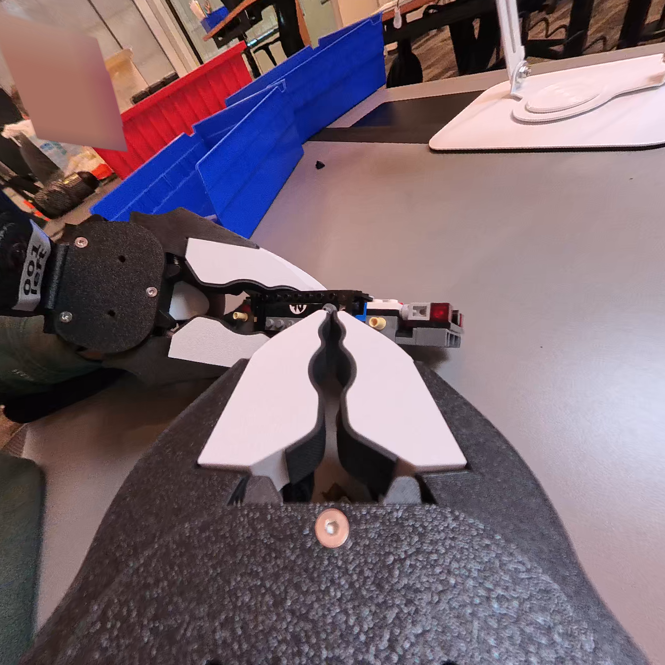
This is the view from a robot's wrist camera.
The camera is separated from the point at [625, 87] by 25.5 cm.
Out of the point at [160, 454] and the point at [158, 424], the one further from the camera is the point at [158, 424].
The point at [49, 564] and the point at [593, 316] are 37.0 cm apart.
